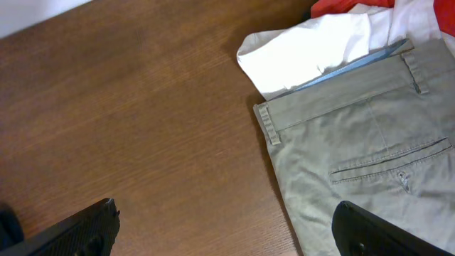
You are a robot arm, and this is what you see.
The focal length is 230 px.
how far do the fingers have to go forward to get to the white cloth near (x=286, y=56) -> Approximately 0.207 m
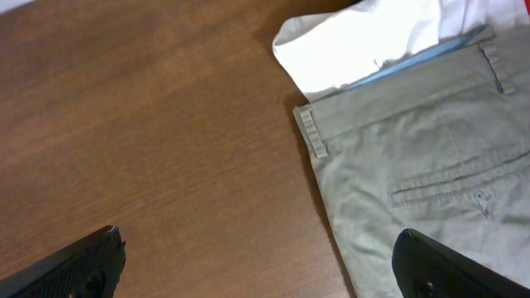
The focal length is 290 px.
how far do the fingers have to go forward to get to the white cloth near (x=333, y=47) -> Approximately 0.207 m
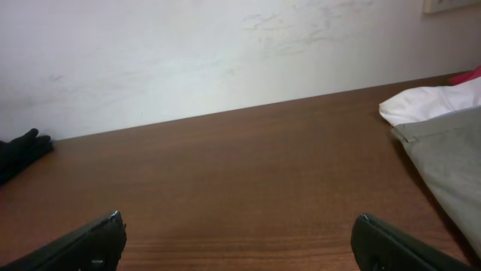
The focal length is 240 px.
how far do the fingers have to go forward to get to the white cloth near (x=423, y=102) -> Approximately 0.316 m
